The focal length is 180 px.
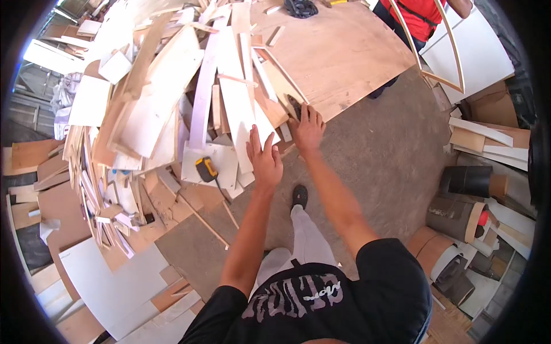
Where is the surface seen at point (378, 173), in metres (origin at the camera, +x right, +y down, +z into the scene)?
(0.890, 0.068, 1.312)

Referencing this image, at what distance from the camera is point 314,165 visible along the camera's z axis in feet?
1.72

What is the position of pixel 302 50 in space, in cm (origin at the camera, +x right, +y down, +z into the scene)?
(12.5, -49.4, 63.0)

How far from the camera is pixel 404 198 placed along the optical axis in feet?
4.27

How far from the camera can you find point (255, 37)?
0.64m

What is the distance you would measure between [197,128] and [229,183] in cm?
21.6

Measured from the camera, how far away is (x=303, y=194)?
4.223 feet

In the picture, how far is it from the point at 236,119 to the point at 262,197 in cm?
26.3

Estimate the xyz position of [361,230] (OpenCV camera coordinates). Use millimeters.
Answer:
(197, 146, 341)

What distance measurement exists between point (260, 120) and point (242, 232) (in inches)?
13.84

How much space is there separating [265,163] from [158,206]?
1.854 feet

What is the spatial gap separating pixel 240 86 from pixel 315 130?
0.950 feet

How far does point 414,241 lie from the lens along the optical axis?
1225mm

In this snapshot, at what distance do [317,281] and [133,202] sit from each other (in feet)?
2.84

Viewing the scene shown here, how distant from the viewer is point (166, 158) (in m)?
0.45

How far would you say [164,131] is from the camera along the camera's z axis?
1.551 ft

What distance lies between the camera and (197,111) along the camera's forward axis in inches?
21.15

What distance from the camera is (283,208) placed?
4.398 feet
